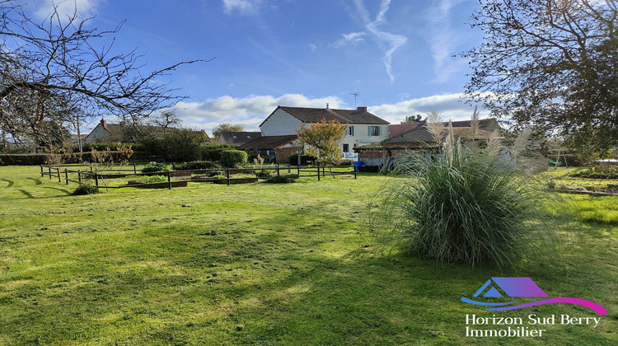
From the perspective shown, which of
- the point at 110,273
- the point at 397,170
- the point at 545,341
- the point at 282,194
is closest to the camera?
the point at 545,341

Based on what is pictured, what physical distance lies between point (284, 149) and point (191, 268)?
112 feet

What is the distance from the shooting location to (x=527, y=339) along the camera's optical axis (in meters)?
2.40

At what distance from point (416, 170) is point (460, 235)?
3.17 feet

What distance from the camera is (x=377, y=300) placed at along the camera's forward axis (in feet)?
10.0

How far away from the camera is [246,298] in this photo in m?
3.12

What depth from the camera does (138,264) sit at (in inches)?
162

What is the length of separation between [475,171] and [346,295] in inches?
85.6

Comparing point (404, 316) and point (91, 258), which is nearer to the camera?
point (404, 316)

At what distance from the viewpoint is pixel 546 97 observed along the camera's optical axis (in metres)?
7.16

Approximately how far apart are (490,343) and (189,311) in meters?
2.51

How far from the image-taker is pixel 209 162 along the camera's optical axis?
23328 mm

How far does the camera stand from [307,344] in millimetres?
2361

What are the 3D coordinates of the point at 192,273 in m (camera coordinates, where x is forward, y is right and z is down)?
(3.80, -1.41, 1.21)

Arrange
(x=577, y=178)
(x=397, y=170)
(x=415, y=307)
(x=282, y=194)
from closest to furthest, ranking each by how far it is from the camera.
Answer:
(x=415, y=307), (x=397, y=170), (x=282, y=194), (x=577, y=178)

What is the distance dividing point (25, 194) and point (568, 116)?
16.9m

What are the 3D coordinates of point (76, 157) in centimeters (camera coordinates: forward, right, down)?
(2586, -1917, -126)

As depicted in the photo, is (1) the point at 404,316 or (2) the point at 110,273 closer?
(1) the point at 404,316

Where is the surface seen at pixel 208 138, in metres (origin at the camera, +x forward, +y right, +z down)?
(45.28, -14.56, -4.93)

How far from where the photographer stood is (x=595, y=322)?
8.45 feet

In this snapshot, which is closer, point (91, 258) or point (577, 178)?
point (91, 258)

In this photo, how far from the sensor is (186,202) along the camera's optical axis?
9.39 m

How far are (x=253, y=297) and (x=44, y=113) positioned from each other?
4.09m
